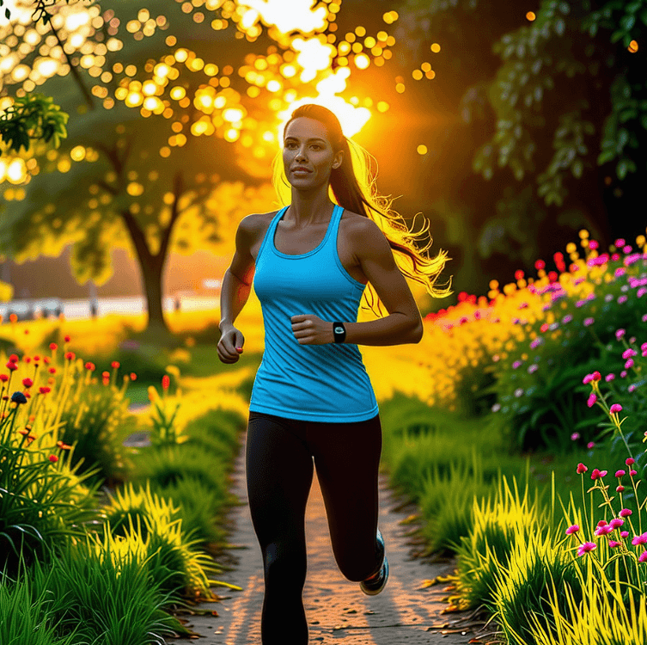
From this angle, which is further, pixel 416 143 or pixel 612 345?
pixel 416 143

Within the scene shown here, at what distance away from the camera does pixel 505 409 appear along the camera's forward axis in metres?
7.95

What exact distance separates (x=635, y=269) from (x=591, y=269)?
52cm

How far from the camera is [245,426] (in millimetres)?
11696

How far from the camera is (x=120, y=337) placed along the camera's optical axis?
88.1ft

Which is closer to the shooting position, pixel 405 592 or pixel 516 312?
pixel 405 592

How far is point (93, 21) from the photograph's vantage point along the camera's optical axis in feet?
89.1

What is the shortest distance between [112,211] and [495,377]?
73.4ft

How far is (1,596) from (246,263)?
5.68ft

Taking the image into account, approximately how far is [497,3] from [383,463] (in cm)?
976

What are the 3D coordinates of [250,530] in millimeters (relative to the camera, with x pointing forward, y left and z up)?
(6839, 573, -1626)

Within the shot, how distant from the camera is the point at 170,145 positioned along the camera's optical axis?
27.0 metres

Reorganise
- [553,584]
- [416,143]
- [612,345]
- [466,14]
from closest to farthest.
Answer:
1. [553,584]
2. [612,345]
3. [466,14]
4. [416,143]

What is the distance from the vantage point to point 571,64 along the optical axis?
12894mm

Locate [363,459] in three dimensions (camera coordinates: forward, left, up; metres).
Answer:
(3.58, -0.16, -0.56)

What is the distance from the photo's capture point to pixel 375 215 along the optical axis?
3.95 metres

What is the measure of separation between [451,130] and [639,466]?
44.7 ft

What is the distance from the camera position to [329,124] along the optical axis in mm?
3685

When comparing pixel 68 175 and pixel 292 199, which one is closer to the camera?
pixel 292 199

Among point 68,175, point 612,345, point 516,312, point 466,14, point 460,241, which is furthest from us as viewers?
point 68,175

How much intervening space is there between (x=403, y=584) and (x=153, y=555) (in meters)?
1.65

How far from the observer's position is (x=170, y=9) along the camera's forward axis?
26201mm

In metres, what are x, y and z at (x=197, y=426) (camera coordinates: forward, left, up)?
(9.85, 1.43, -1.18)
